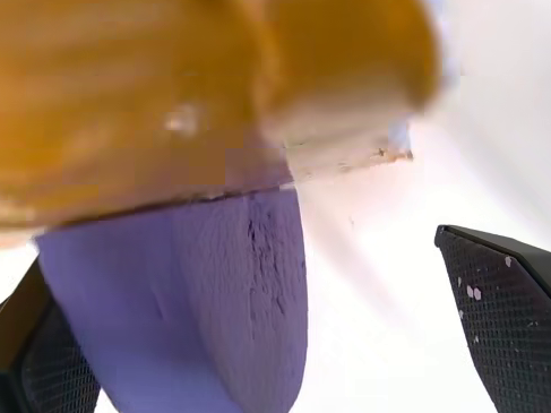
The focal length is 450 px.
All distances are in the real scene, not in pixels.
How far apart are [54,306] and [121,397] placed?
0.057ft

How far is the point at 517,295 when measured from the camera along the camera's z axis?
7.9 centimetres

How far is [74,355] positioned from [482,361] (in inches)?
3.00

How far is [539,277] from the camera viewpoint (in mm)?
75

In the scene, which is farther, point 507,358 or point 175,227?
point 507,358

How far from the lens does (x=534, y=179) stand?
0.583 feet

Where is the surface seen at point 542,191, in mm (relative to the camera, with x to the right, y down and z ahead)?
(103, -6, 178)

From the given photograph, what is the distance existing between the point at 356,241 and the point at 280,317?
93 mm

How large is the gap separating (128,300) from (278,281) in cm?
5.5

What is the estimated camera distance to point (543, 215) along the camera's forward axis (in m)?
0.179

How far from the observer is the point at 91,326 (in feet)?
0.207

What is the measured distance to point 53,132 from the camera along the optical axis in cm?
8.0

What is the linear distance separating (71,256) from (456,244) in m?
0.079

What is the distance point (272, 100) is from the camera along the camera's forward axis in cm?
12.5

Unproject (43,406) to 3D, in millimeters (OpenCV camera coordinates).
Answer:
(-34, 30, 63)

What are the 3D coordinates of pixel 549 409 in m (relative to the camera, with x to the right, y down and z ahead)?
(0.042, 0.031, 0.071)

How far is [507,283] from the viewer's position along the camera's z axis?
81 mm

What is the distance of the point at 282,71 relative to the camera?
5.07 inches
